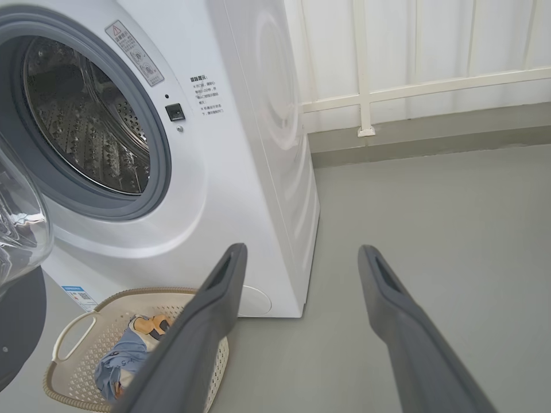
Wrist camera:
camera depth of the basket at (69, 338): 53.5 cm.
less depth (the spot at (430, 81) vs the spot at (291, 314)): The spot at (291, 314).
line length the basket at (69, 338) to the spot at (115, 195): 27.6 cm.
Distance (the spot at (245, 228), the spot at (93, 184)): 35.1 cm.
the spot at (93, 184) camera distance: 58.7 cm.
